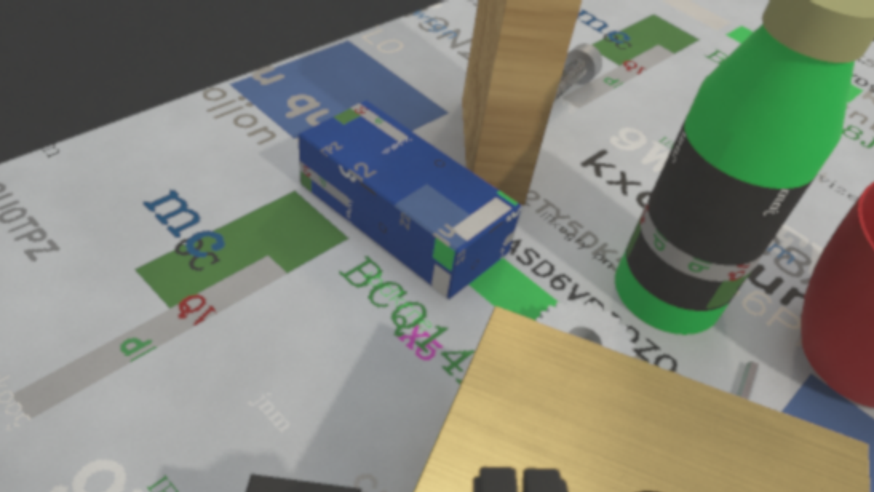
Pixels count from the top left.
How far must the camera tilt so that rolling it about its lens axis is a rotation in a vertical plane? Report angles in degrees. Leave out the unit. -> 46
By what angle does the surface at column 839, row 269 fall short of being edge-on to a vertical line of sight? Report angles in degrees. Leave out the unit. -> 3
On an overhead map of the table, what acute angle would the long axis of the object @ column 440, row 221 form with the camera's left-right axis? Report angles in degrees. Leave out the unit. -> 43
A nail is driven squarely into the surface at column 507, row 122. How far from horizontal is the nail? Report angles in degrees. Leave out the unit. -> 0
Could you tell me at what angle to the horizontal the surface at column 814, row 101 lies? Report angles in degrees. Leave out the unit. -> 69
